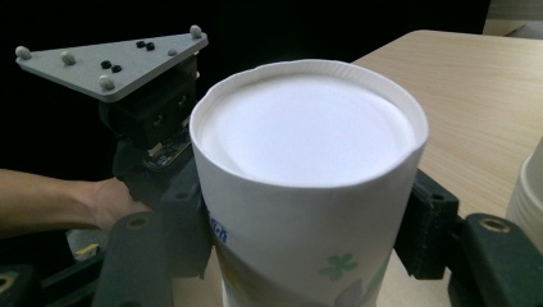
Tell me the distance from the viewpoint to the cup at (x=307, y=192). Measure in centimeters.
5.1 centimeters
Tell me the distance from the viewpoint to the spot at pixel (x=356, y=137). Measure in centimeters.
6.6 centimeters
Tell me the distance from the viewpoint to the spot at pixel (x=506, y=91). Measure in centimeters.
34.3 centimeters
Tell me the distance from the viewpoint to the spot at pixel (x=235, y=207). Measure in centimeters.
5.9 centimeters
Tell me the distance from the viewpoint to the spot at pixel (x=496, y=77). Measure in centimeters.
37.1 centimeters
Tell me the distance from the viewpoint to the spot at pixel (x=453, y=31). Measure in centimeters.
113.6 centimeters
